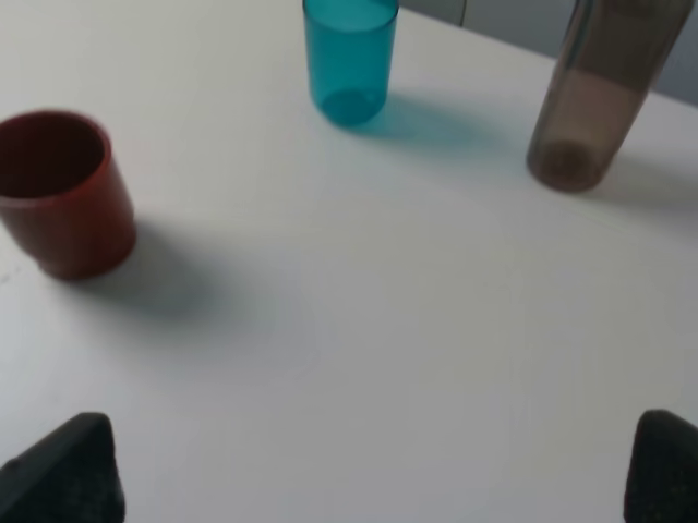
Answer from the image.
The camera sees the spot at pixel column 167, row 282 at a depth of 0.440 meters.
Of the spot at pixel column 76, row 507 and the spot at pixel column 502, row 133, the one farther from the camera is the spot at pixel column 502, row 133.
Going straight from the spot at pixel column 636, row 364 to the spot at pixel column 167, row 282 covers 0.309 meters.
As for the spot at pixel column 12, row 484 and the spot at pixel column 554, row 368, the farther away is the spot at pixel column 554, row 368.
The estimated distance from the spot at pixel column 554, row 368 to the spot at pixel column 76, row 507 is 0.365 meters.
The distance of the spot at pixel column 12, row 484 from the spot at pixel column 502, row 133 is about 0.506 meters.
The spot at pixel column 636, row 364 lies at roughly 0.430 meters from the camera.
